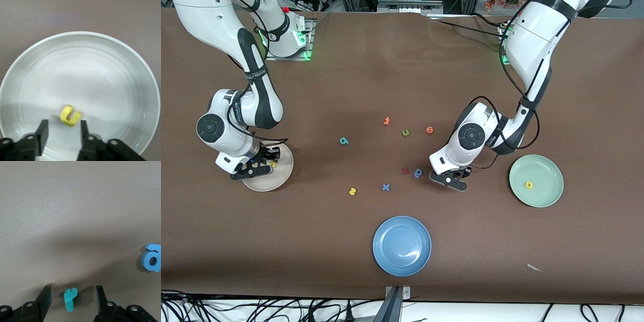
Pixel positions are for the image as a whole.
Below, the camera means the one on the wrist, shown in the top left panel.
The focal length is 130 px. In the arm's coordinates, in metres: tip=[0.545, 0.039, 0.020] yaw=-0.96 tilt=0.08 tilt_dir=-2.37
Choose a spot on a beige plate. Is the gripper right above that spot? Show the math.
Beige plate: at (106, 66)
Going straight down, the gripper lands at: (65, 124)
Error right in the image ≈ 0.053 m
Error up in the image ≈ 0.075 m
Image right, in the arm's axes = (cos(yaw), sin(yaw)) = (cos(-0.96), sin(-0.96)) = (0.574, -0.819)
Image up, in the arm's axes = (-sin(yaw), cos(yaw)) = (0.819, 0.574)
Move = error right × image right + error up × image up = 0.053 × (0.574, -0.819) + 0.075 × (0.819, 0.574) = (0.092, 0.000) m
New position = tip + move = (0.545, 0.039) + (0.092, 0.000) = (0.637, 0.039) m
Length of the move = √(0.092² + 0.000²) = 0.092 m
Lined up (within 0.02 m)? 0.092 ≥ 0.02, so no
